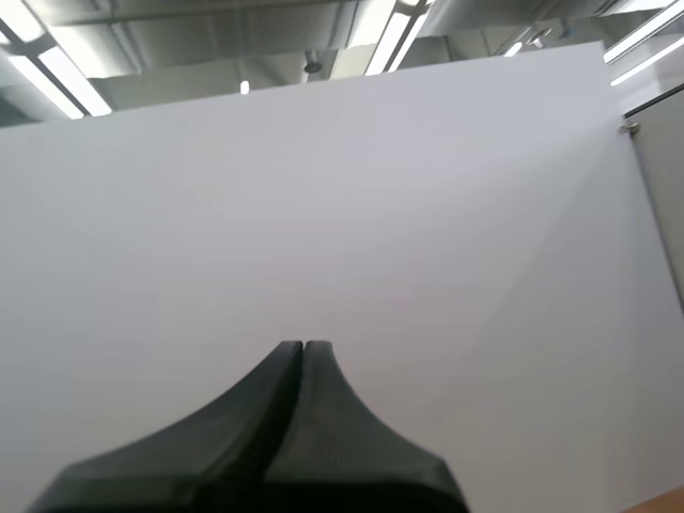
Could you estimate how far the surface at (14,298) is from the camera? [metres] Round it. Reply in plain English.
The surface at (14,298) lies at roughly 0.54 metres from the camera.

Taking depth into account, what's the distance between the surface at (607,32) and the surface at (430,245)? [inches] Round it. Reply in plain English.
The surface at (607,32) and the surface at (430,245) sit about 111 inches from each other.

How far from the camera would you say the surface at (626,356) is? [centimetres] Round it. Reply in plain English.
Relative to the camera, the surface at (626,356) sits at a depth of 70 centimetres.

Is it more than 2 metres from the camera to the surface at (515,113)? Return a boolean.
False

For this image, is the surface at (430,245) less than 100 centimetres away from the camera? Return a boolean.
True

